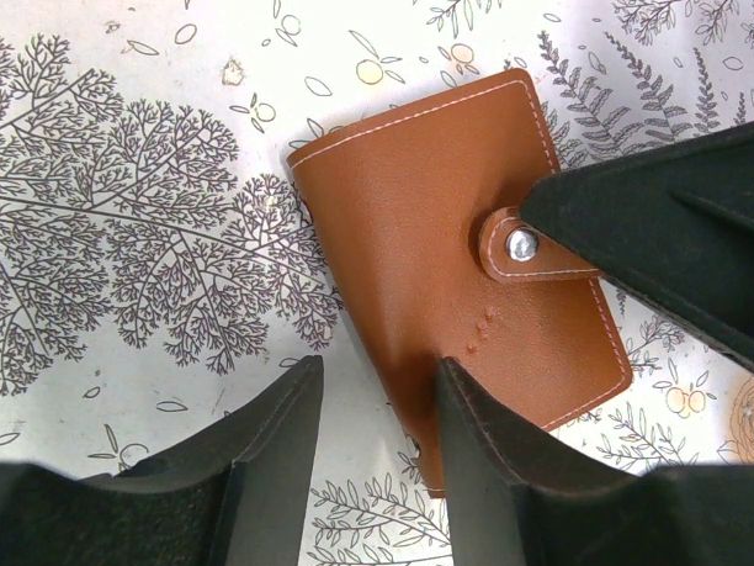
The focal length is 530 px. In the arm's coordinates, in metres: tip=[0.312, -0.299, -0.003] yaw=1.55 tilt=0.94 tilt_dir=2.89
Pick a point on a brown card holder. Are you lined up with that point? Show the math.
Brown card holder: at (414, 181)
Where the gripper would land if lowered straight down: (377, 368)
Error right in the picture: about 0.008 m
Error up in the picture: about 0.051 m
Picture right, in the arm's axes = (cos(yaw), sin(yaw)) = (cos(1.55), sin(1.55)) = (0.021, 1.000)
Picture up, in the arm's axes = (-sin(yaw), cos(yaw)) = (-1.000, 0.021)
Move = error right * picture right + error up * picture up = 0.008 * (0.021, 1.000) + 0.051 * (-1.000, 0.021) = (-0.051, 0.009) m
Goal = tip + move = (0.312, -0.299) + (-0.051, 0.009) = (0.261, -0.290) m
Distance to move = sqrt((-0.051)^2 + 0.009^2) = 0.052 m
Lined up (within 0.02 m)? 0.052 >= 0.02, so no
